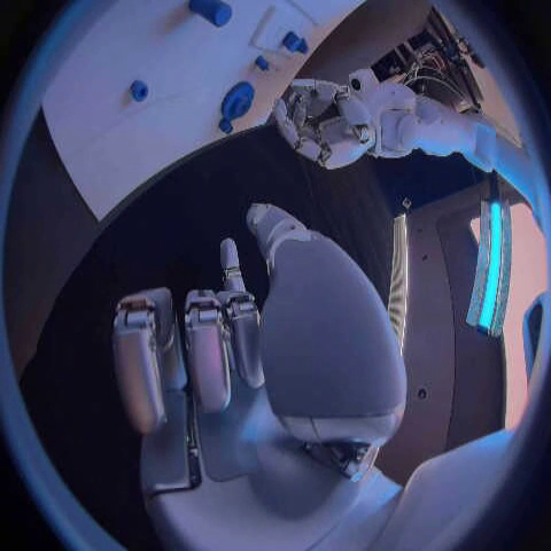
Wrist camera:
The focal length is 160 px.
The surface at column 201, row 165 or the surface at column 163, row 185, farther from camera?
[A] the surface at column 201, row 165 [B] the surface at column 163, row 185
A

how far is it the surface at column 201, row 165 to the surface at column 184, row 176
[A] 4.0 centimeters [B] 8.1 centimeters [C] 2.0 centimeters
A

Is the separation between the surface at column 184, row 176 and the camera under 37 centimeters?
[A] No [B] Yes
B

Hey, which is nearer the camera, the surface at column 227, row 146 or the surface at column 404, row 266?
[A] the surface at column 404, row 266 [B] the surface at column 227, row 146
B

